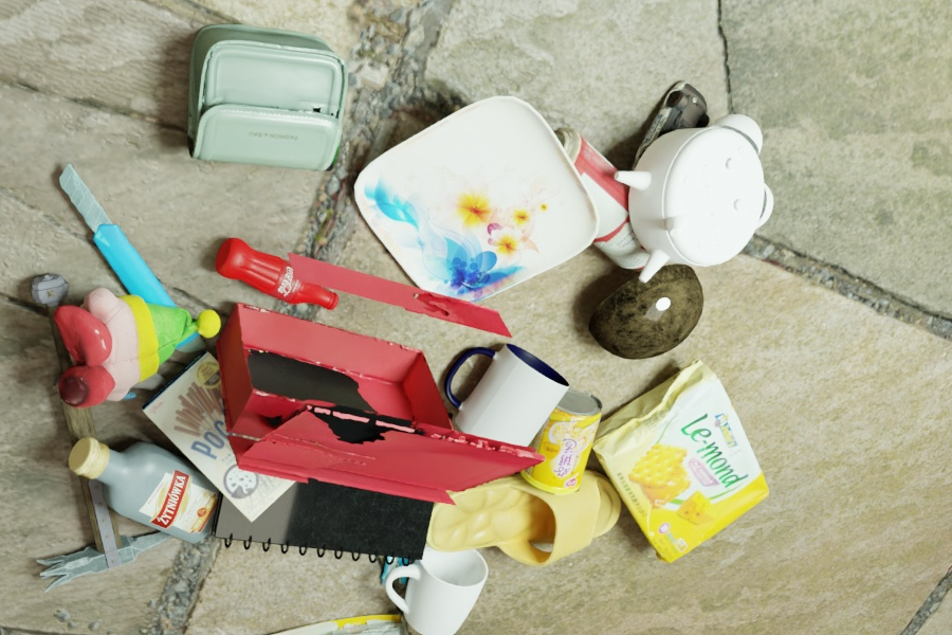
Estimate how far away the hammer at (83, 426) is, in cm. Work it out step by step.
Edge pixels: (31, 280), (139, 555)
Physical span across the line of sight ≈ 27.5 cm
Span in the image = √((139 - 31)² + (555 - 280)²) = 295 px
Focal length ≈ 970 px
Depth = focal length × physical span / span in the image = 970 × 27.5 / 295 = 90.4 cm
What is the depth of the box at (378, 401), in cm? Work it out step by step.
Edge pixels: (220, 377), (541, 459)
Physical span across the line of sight ≈ 28.2 cm
Span in the image = √((541 - 220)² + (459 - 377)²) = 331 px
Depth = focal length × physical span / span in the image = 970 × 28.2 / 331 = 82.6 cm
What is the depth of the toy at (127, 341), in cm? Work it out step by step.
Edge pixels: (59, 392), (218, 315)
Physical span across the line of sight ≈ 15.4 cm
Span in the image = √((218 - 59)² + (392 - 315)²) = 177 px
Depth = focal length × physical span / span in the image = 970 × 15.4 / 177 = 84.4 cm
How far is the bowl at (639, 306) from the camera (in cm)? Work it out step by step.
Edge pixels: (593, 311), (702, 311)
Physical span across the line of sight ≈ 11.2 cm
Span in the image = 702 - 593 = 109 px
Depth = focal length × physical span / span in the image = 970 × 11.2 / 109 = 99.7 cm
